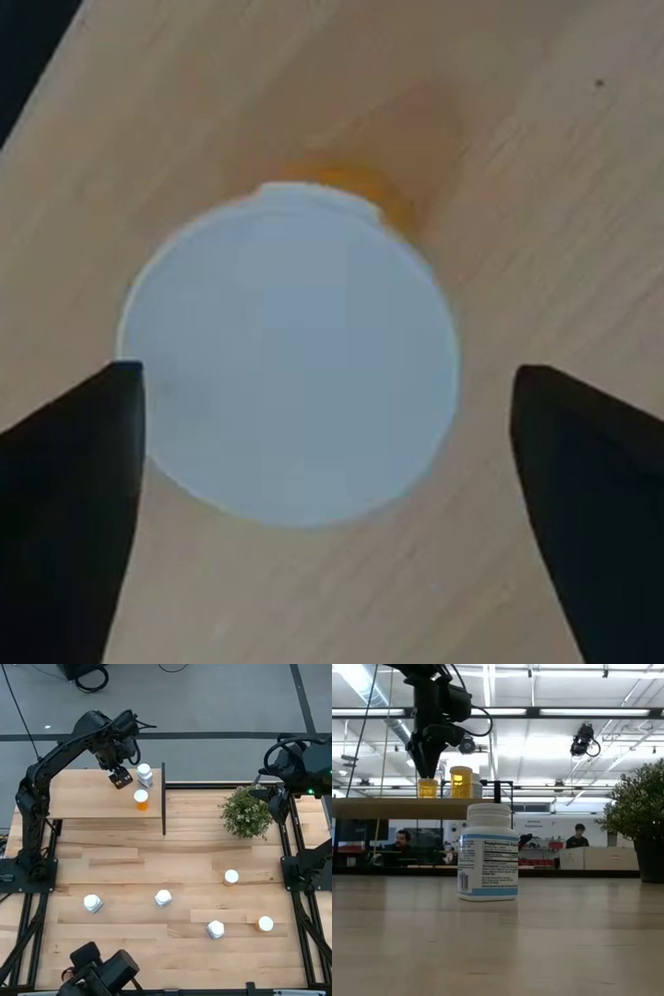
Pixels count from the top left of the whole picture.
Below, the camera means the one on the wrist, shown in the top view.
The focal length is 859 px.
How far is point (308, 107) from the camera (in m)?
0.163
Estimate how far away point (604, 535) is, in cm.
8.5
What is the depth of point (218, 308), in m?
0.105
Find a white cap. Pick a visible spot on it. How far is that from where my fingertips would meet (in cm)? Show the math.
Where the fingertips would meet: at (347, 411), depth ≈ 11.0 cm
White cap: at (295, 387), depth ≈ 10.6 cm
Ahead = object depth - fingertip depth = 10.6 - 11.0 = -0.4 cm
Right of the fingertips ≈ -0.7 cm
Down from the fingertips ≈ -0.3 cm
Total distance = sqrt(ahead^2 + right^2 + down^2) = sqrt((-0.4)^2 + (-0.7)^2 + (-0.3)^2) = 0.9 cm
